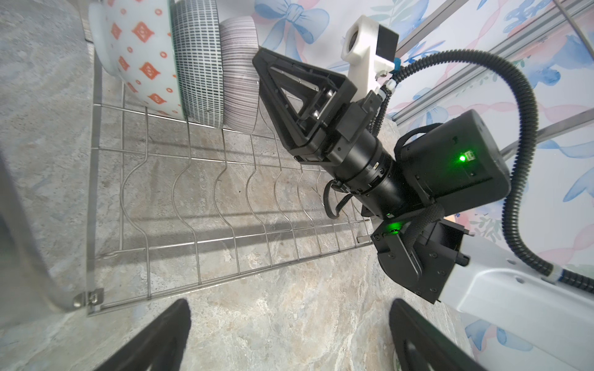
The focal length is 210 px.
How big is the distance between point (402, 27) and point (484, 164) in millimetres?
436

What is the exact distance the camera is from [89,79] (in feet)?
0.737

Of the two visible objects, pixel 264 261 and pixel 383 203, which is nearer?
pixel 383 203

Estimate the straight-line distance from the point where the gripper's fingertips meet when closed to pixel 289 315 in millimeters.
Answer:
205

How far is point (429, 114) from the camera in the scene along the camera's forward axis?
2.178 ft

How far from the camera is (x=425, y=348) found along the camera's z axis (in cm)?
7.0

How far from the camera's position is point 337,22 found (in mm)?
406

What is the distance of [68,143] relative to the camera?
0.650ft

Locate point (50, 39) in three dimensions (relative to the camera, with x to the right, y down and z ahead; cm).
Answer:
(-25.1, -14.7, 21.5)

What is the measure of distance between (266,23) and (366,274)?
1.537 ft

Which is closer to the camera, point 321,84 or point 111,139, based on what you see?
point 321,84

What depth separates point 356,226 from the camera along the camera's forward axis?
0.406m

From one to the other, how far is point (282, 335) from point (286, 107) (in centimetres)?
25.0

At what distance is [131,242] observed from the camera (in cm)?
20.2

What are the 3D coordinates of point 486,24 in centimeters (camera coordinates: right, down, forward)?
(43.6, -34.9, 46.8)

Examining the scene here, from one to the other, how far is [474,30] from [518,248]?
56.0 cm

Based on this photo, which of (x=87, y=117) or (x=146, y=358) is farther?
(x=87, y=117)

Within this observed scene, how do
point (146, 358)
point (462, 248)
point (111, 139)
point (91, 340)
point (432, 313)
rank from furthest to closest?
point (432, 313) > point (111, 139) > point (462, 248) > point (91, 340) > point (146, 358)

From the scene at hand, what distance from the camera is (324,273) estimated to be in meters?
0.327

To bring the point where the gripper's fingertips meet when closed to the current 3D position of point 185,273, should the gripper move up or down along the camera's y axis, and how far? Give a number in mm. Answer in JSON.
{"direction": "down", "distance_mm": 32}

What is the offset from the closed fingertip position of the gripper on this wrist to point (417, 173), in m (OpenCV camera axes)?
(0.110, -0.064, 0.087)

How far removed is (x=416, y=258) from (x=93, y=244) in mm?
299

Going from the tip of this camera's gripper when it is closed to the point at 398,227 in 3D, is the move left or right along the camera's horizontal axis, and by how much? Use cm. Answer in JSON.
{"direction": "right", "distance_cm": 10.4}

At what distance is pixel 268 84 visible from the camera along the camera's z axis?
186 millimetres

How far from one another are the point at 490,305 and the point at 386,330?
233 mm

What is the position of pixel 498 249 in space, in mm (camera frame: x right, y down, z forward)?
(193, 52, 194)

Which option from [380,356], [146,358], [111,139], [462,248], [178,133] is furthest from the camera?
[380,356]
